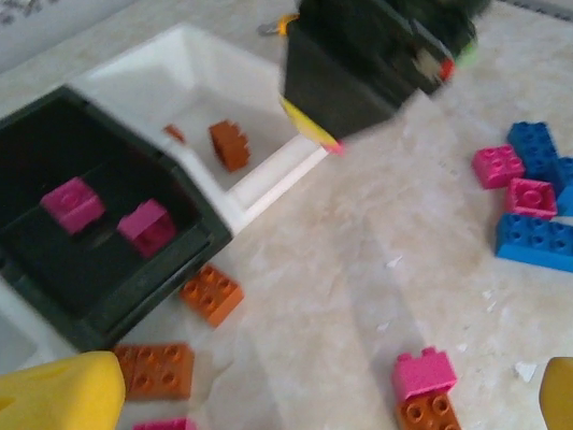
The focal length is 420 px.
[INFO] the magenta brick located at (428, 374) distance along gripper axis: 11.4 centimeters
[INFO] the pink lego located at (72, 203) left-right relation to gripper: left
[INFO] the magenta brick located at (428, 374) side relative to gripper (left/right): right
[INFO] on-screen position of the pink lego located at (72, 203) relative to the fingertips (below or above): above
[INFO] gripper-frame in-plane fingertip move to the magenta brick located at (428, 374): right 5.7 centimeters / down 11.6 centimeters
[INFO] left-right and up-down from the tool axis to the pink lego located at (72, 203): left 20.1 centimeters / down 5.8 centimeters
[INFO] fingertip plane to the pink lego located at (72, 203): 23.0 centimeters
